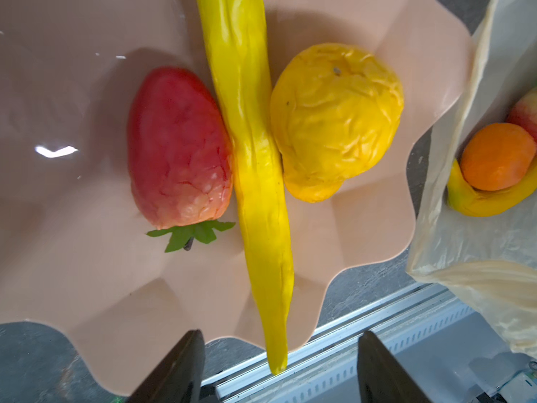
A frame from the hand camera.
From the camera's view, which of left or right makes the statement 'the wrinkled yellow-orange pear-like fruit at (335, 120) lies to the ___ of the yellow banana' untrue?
left
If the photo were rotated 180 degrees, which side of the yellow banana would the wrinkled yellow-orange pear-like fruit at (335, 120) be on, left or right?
left
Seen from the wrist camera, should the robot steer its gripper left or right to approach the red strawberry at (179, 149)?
left
